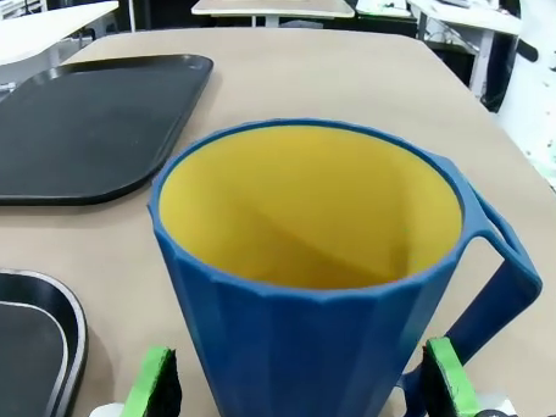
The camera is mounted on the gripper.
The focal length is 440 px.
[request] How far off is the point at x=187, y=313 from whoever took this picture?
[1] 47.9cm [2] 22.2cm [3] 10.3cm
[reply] [3]
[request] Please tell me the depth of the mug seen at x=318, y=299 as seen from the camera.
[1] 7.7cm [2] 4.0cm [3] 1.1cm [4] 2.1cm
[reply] [1]
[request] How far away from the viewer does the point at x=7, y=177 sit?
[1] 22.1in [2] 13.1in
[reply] [2]
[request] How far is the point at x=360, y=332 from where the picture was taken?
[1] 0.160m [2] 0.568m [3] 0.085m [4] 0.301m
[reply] [3]
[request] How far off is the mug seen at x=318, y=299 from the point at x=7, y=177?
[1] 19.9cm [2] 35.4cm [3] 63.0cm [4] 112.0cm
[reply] [2]
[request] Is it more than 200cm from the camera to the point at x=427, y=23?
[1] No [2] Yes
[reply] [2]
